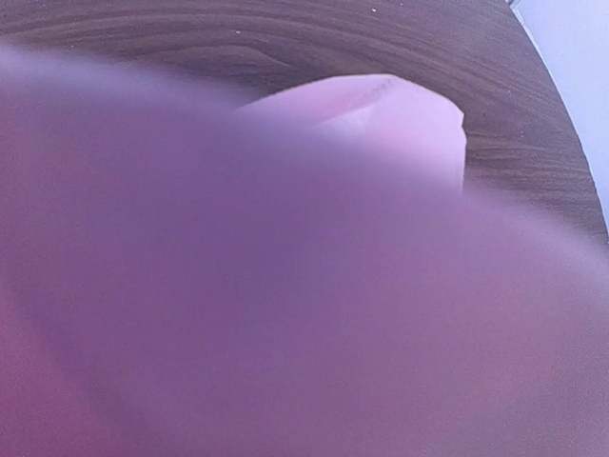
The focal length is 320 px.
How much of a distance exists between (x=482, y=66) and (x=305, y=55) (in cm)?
15.1

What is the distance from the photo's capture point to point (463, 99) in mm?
186

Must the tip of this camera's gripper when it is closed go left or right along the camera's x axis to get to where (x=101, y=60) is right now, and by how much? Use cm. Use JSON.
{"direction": "left", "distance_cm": 11.0}

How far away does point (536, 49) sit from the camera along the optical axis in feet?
0.865

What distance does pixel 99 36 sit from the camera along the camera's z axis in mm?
131

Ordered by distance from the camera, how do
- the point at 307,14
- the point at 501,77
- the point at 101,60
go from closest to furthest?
the point at 101,60 < the point at 307,14 < the point at 501,77

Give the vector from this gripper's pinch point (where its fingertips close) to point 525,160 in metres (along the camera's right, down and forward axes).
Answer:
(0.150, -0.101, 0.095)

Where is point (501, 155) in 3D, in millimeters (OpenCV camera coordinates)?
(125, -46, 180)

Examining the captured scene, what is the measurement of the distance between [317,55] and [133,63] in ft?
0.323

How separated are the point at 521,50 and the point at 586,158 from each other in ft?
0.415

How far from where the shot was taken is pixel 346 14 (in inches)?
7.14

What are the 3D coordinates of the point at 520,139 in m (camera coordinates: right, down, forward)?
(0.153, -0.063, 0.193)

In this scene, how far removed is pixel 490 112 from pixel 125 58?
22.9 centimetres

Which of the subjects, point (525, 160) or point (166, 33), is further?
point (525, 160)

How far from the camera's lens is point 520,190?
176 millimetres

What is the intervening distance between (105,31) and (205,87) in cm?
7.8

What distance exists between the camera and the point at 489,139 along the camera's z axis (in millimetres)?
181

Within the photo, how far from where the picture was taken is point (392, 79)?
171mm

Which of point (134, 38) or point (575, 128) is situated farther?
point (575, 128)

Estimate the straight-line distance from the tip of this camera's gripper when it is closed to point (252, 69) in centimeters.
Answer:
14.8

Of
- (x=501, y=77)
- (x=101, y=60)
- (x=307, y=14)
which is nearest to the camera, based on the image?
(x=101, y=60)

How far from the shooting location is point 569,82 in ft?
0.891

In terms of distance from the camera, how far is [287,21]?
165 mm

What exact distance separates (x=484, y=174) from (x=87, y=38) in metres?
0.243

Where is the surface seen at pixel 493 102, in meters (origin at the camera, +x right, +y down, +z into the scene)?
(0.133, -0.090, 0.196)
